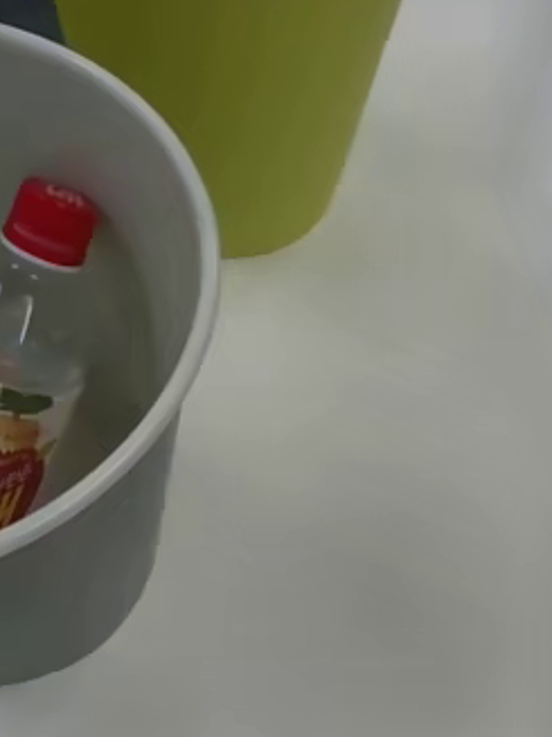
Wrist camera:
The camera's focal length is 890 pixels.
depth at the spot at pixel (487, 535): 48.9 centimeters
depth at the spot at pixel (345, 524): 48.4 centimeters
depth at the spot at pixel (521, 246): 60.6 centimeters
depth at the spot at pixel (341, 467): 50.3 centimeters
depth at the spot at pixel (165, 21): 41.2 centimeters
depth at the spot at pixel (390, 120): 65.7 centimeters
